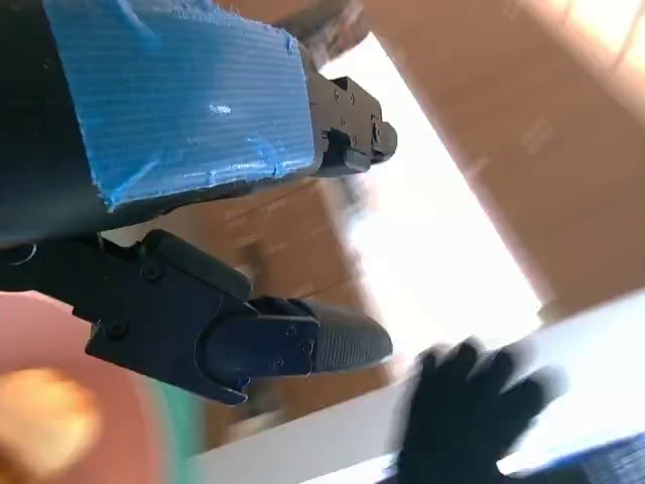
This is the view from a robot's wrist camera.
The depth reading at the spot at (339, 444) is 91 centimetres.
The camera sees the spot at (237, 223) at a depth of 235 centimetres.
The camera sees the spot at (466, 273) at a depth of 187 centimetres.
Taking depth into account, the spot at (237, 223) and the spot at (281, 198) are 30 centimetres apart.
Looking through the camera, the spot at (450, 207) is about 202 centimetres away.
